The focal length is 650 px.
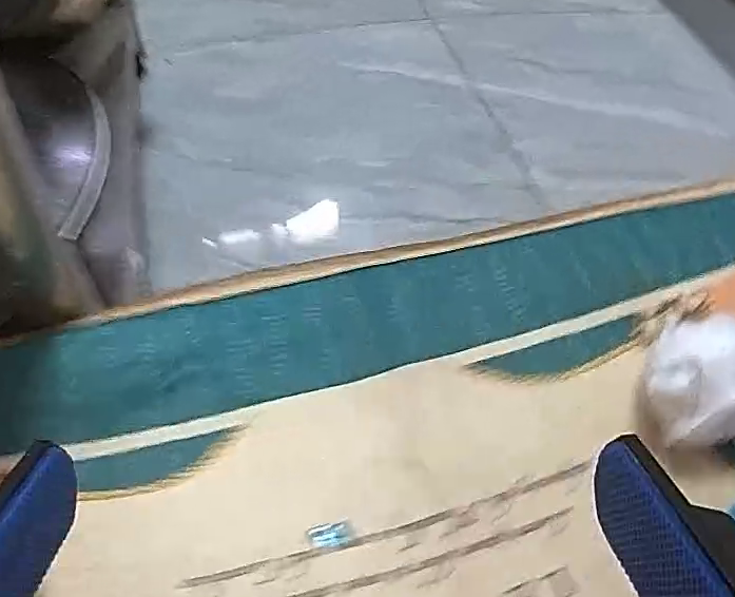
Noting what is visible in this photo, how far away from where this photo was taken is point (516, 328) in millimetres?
299

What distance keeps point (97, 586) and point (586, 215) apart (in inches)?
11.80

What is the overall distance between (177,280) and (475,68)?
483mm

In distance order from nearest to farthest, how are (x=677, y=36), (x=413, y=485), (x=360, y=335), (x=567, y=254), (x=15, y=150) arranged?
(x=15, y=150) → (x=413, y=485) → (x=360, y=335) → (x=567, y=254) → (x=677, y=36)

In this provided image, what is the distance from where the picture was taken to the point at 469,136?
2.395ft

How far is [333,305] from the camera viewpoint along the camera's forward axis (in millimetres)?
300

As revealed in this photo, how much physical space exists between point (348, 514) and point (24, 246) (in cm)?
17.4

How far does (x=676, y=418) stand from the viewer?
0.815 ft

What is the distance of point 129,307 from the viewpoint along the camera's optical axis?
0.286 m

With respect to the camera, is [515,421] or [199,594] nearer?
[199,594]

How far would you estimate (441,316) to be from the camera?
30.1 cm

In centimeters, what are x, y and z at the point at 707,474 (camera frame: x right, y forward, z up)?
(15.4, 25.9, -8.0)

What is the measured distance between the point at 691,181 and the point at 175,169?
604mm

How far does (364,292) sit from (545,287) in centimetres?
8.9

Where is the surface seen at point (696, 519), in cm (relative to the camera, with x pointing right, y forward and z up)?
(4.9, 8.3, -3.3)

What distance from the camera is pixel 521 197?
2.225 feet

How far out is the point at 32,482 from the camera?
0.306 feet

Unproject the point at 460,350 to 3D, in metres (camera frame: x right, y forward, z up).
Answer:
(0.042, 0.291, -0.024)

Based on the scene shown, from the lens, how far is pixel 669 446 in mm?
266

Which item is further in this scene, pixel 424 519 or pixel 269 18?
pixel 269 18

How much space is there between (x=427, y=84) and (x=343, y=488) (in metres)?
0.640

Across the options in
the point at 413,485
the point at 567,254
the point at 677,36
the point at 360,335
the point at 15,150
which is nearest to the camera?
the point at 15,150
